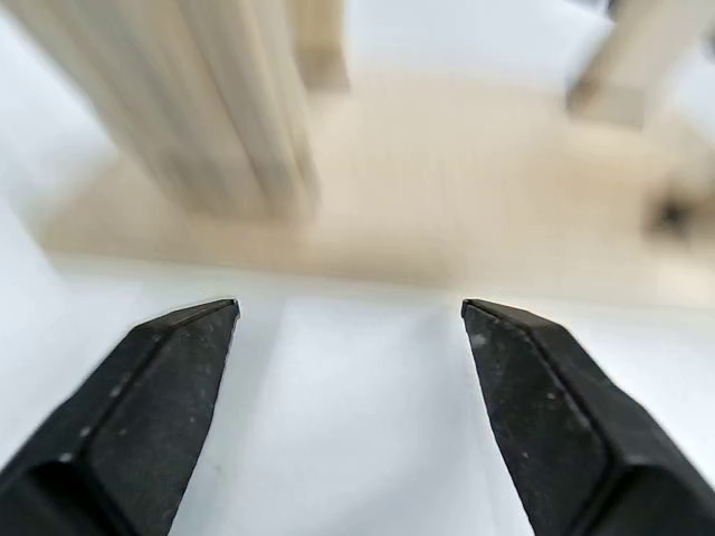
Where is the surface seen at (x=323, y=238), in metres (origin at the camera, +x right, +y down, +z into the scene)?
(-0.010, -0.018, 0.117)

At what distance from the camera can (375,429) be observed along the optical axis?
8.9cm

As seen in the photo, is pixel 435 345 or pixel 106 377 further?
pixel 435 345

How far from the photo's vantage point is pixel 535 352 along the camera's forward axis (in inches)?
2.49

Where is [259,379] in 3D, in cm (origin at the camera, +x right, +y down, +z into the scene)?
(-2.6, 2.5, 9.5)

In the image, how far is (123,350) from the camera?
0.063m

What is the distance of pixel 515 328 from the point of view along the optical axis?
0.069 m

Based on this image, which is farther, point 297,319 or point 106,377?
point 297,319

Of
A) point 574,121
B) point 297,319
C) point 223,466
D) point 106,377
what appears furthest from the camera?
point 574,121

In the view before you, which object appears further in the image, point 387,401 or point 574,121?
point 574,121

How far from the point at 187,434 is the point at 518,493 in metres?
0.068

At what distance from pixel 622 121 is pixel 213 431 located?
23.2 centimetres

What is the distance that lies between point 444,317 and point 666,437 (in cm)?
5.8

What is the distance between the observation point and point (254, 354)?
0.099 m

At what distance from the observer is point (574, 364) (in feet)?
0.193

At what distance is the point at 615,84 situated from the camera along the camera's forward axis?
0.538 ft

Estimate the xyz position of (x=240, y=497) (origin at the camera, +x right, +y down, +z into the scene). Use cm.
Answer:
(-2.6, 4.9, 8.0)

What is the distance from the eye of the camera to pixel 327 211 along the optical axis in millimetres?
123

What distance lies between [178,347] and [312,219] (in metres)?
0.067

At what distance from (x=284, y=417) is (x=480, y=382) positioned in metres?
0.051

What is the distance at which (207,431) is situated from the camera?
0.077 m

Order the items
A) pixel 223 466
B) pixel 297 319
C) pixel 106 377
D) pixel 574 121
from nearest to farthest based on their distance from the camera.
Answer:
pixel 106 377 → pixel 223 466 → pixel 297 319 → pixel 574 121

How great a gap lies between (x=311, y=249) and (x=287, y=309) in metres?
0.023
